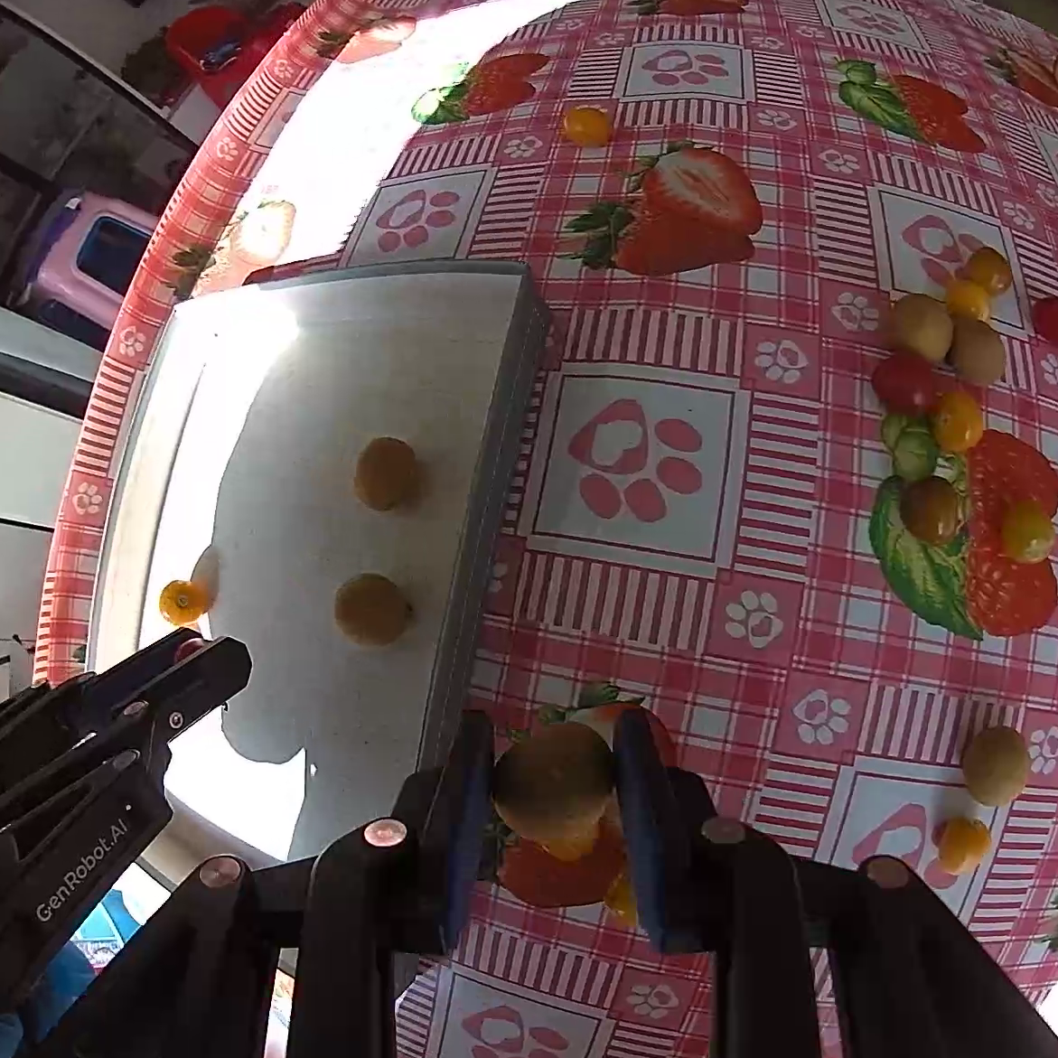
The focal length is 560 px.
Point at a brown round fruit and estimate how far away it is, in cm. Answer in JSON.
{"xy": [370, 609], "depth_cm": 18.8}
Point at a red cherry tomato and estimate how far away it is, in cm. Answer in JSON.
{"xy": [903, 380], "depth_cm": 15.1}
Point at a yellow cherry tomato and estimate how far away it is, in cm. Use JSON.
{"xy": [958, 421], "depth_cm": 14.5}
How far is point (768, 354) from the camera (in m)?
0.180
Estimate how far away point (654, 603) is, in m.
0.184
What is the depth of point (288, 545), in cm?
22.2
